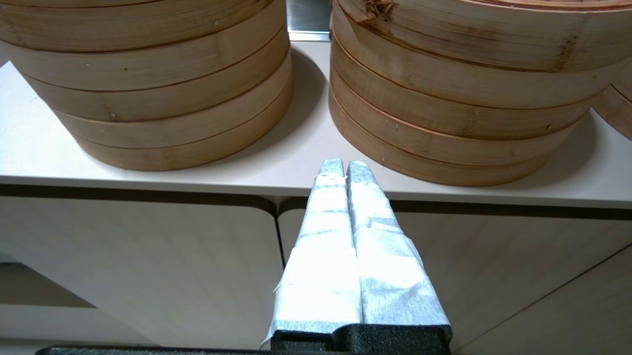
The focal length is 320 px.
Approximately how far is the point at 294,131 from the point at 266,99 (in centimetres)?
5.2

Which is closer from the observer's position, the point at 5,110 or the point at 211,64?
the point at 211,64

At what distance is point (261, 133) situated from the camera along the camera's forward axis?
0.343 meters

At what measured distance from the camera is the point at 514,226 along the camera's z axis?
33.0 centimetres

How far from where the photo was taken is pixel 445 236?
353 millimetres

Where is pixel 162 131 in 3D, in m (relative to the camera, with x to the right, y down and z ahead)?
(-0.135, -0.045, 0.278)

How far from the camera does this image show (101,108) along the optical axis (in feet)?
0.833

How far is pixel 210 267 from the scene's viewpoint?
0.447 metres

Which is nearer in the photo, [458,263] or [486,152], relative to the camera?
[486,152]

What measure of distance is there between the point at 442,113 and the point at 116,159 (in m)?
0.300

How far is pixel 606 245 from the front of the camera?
348mm

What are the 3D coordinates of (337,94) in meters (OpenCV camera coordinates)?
(0.021, -0.089, 0.323)

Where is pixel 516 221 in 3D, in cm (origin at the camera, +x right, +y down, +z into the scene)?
(20.2, 3.8, 32.4)

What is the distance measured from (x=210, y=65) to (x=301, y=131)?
0.130 meters

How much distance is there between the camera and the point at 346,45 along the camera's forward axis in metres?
0.271

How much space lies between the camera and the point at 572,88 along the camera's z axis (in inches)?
8.92

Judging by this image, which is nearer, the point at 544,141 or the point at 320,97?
the point at 544,141

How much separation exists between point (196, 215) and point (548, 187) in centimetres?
35.9

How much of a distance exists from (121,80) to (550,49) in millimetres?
291

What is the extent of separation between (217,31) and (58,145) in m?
0.241

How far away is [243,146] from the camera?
0.334 m
